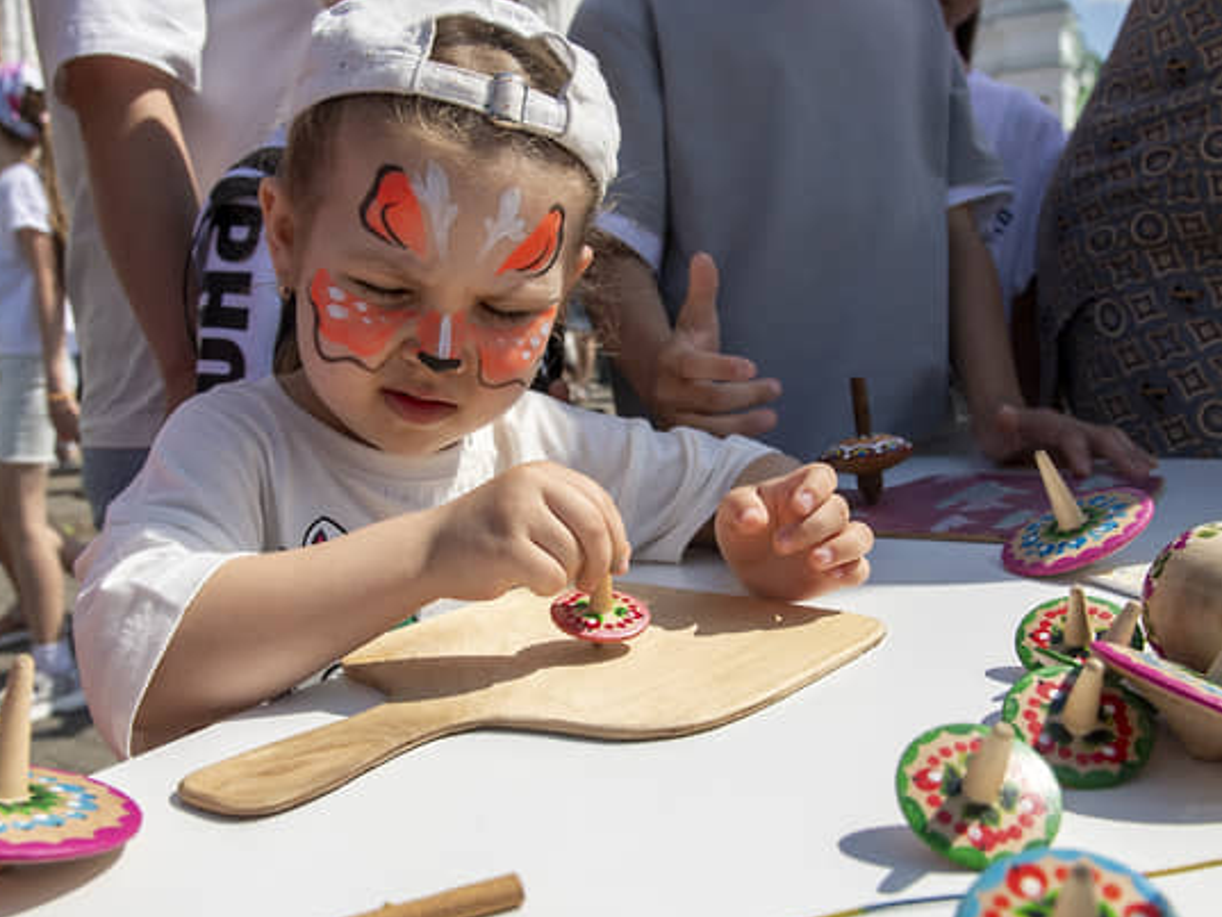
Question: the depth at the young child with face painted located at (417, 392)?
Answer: About 778 mm from the camera.

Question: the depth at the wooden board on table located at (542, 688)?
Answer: About 638 mm from the camera.

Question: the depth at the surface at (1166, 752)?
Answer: About 568 mm from the camera.

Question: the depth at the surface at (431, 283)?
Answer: About 760 mm from the camera.

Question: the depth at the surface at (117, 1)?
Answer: About 966 mm from the camera.

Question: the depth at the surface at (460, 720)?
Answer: About 607 mm from the camera.

